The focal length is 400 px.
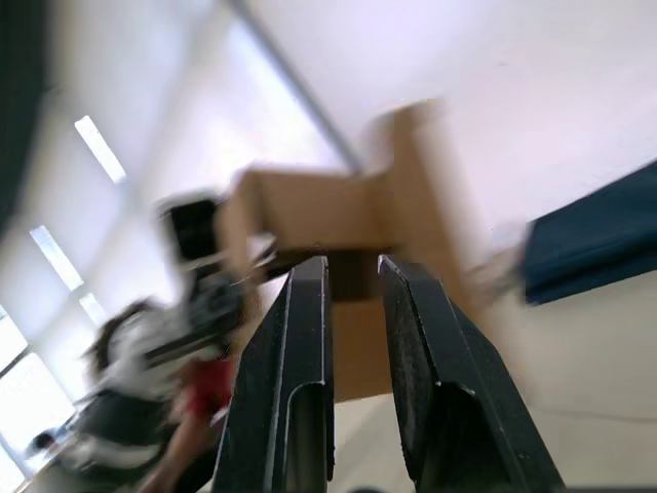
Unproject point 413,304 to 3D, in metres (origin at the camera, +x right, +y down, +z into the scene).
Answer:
(0.015, 0.011, 0.072)

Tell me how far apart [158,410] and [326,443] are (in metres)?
0.299

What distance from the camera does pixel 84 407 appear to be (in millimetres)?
320

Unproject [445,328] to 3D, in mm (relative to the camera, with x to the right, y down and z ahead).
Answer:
(19, 14, 68)

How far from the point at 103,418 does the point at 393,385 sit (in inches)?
12.10

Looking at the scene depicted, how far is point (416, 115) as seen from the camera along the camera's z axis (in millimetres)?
138

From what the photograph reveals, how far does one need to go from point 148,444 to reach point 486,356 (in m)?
0.325

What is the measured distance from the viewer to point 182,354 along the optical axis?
0.261m

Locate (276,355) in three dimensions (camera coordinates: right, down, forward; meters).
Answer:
(-0.009, 0.018, 0.065)

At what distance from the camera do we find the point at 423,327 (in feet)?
0.221

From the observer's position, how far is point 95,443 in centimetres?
30.2

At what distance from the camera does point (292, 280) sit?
80 mm

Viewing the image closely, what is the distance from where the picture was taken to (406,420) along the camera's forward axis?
0.073 metres

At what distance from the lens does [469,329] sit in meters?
0.069

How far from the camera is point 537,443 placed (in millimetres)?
58
